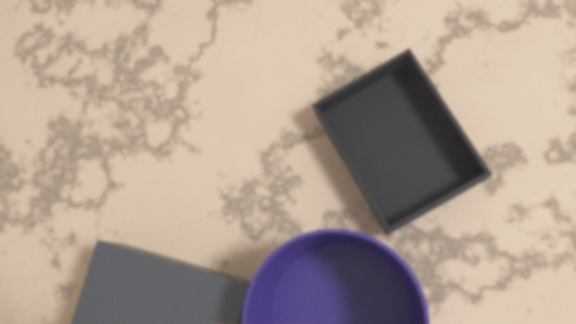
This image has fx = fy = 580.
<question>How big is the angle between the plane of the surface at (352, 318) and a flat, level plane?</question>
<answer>0 deg.</answer>
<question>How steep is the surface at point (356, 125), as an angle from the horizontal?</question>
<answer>0 deg.</answer>
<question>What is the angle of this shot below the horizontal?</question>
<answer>76 deg.</answer>
